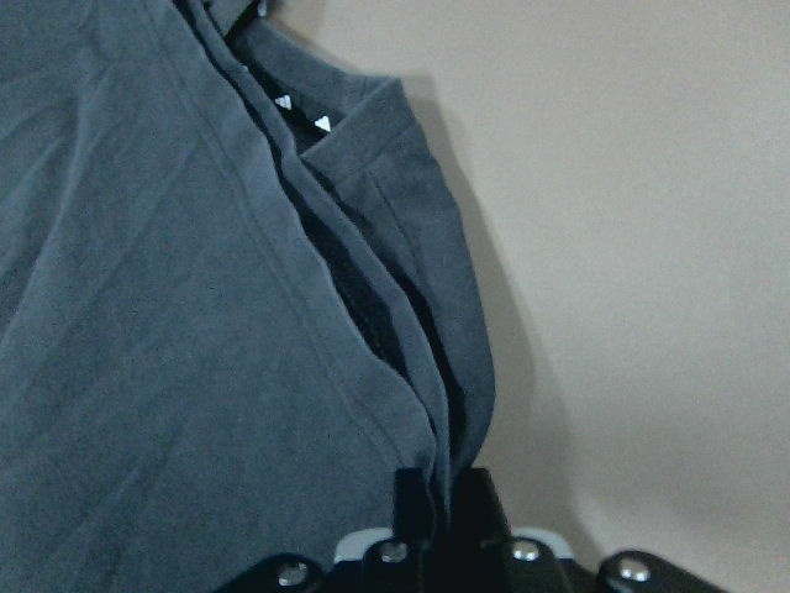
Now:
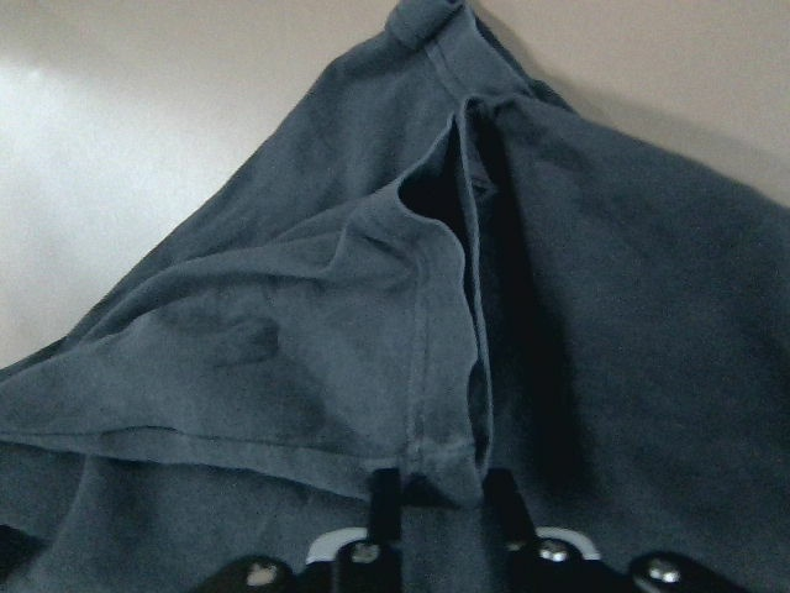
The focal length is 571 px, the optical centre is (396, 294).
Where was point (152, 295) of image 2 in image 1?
out of view
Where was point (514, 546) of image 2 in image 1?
on the gripper
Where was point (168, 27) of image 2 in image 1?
out of view
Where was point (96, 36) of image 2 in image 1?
out of view
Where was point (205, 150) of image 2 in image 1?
out of view
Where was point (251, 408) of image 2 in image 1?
out of view
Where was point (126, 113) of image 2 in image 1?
out of view
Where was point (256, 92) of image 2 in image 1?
out of view
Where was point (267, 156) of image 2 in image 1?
out of view
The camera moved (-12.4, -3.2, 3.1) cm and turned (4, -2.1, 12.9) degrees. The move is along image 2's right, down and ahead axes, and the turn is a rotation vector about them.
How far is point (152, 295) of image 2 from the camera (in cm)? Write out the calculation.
Match in image 1: out of view, so can't triangulate
Depth by eye ≈ 25.7 cm
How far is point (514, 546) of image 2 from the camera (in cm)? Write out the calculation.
Match in image 1: it moves with the camera, so can't triangulate
Depth by eye ≈ 11.8 cm
